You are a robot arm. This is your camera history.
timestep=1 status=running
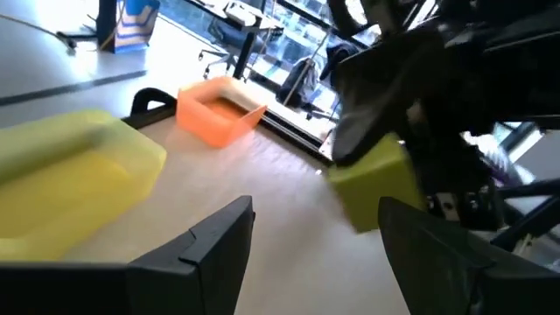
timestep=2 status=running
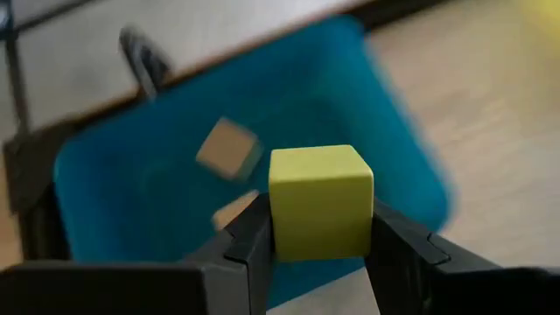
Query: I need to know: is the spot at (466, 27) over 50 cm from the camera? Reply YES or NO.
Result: NO
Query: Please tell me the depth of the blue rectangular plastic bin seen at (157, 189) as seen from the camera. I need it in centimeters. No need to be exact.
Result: 21 cm
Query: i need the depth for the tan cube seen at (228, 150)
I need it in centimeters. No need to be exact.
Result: 18 cm
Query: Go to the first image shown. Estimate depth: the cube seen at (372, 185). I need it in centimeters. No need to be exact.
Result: 12 cm
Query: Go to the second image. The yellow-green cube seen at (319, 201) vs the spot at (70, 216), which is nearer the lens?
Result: the yellow-green cube seen at (319, 201)
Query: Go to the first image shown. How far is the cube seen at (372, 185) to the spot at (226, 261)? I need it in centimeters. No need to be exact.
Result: 7 cm
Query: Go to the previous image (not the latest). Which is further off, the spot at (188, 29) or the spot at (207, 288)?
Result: the spot at (188, 29)
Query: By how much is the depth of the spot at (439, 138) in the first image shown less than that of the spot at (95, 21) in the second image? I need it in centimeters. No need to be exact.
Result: 117 cm
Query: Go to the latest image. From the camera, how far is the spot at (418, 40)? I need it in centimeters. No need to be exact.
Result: 22 cm
